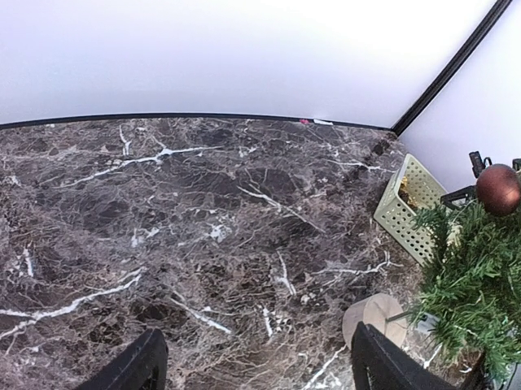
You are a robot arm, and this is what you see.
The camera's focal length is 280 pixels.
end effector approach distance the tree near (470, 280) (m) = 0.076
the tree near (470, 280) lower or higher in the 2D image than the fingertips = higher
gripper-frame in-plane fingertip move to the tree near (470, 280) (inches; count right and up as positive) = (7.2, -2.1)
